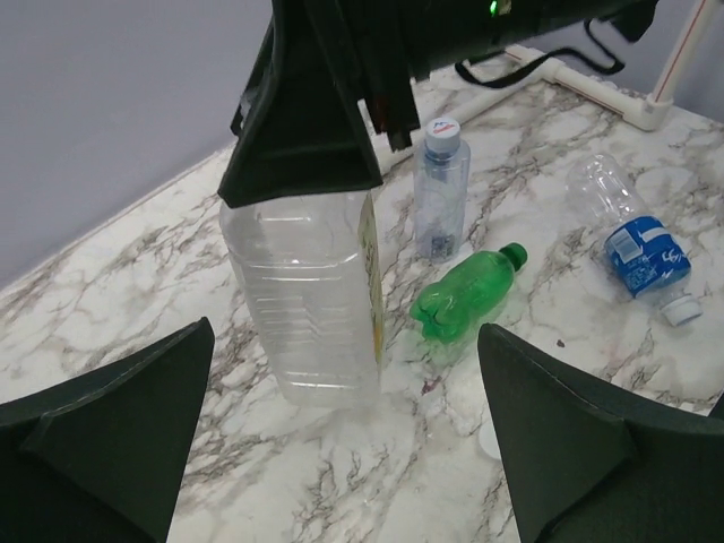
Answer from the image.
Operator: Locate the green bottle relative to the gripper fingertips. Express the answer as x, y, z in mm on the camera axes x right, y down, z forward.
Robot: (92, 9, 294)
